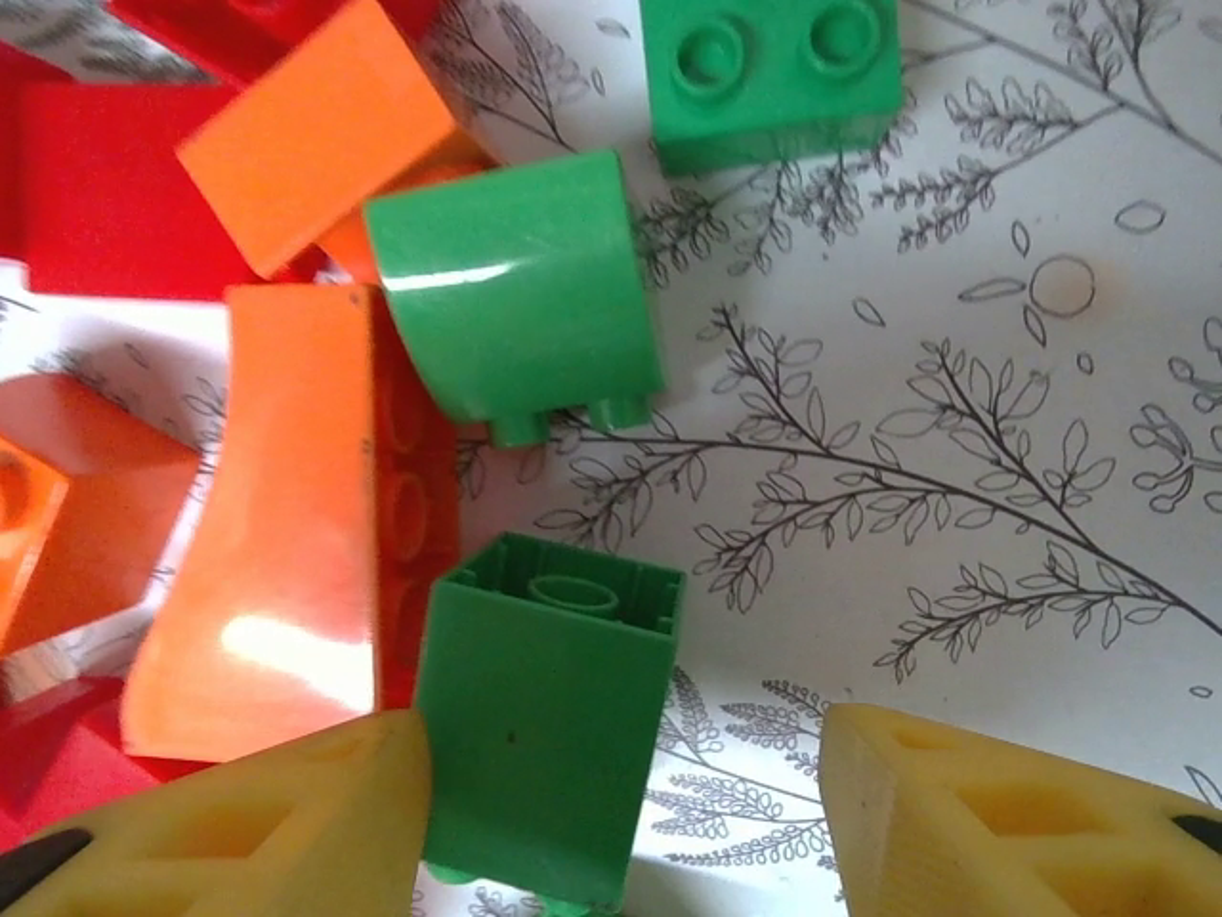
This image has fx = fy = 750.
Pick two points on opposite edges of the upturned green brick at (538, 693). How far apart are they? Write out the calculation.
Real size ≈ 4.7 cm
Opposite edges: (497, 881), (570, 547)
Size in the image = √((570 − 497)² + (881 − 547)²) = 342 px
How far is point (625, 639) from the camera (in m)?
0.091
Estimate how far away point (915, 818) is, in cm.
6.6
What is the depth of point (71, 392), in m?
0.126
